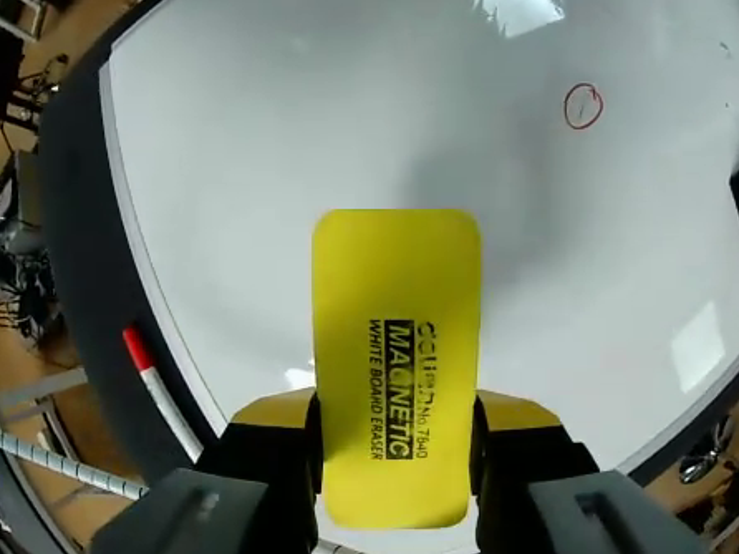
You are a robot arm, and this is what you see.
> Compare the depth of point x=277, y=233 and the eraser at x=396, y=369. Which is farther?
The farther one is point x=277, y=233.
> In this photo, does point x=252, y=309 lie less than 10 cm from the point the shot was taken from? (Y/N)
N
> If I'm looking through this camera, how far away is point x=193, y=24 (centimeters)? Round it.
Looks like 22 cm.
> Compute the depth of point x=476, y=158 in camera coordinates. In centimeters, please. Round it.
It's about 20 cm away.
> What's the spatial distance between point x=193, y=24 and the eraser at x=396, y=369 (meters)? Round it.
Roughly 0.33 m in a straight line.
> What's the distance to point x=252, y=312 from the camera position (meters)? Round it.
Its depth is about 0.23 m.
